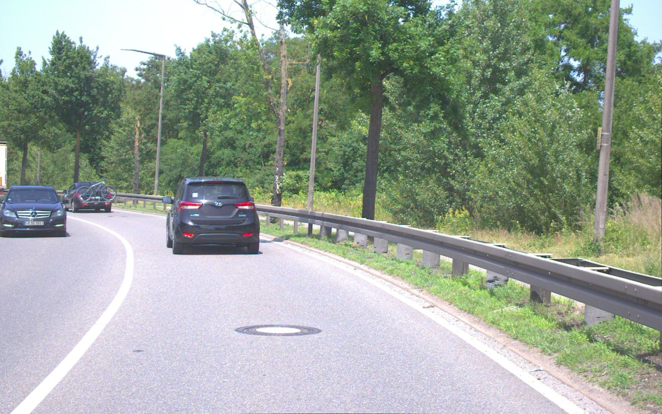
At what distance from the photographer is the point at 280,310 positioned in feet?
44.9

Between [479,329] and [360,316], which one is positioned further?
[360,316]

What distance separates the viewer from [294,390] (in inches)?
335

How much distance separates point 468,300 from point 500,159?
69.3 feet

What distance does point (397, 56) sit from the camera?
25583 mm

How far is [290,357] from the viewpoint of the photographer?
1012cm

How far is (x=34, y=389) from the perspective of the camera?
851cm

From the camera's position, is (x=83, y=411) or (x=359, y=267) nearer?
(x=83, y=411)

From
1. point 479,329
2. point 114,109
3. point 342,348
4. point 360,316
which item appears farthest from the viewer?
point 114,109

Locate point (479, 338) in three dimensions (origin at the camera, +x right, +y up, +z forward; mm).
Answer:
(1451, -1293, 11354)

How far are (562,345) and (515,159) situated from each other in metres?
24.2

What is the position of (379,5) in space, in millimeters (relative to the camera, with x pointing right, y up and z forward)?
(1041, 3986, 24080)

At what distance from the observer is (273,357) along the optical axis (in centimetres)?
1011

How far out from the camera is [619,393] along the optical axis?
8032 mm

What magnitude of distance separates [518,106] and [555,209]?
5799 mm

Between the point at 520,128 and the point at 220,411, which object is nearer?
the point at 220,411

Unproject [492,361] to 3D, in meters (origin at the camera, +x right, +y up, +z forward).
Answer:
(1.39, -1.33, 10.00)

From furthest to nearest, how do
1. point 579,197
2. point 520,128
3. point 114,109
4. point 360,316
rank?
point 114,109 > point 520,128 > point 579,197 > point 360,316

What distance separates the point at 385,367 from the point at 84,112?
210 ft

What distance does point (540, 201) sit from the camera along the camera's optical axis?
32.3 meters

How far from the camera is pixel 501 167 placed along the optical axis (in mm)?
34731

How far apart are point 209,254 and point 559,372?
1474 centimetres

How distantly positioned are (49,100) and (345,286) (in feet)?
187
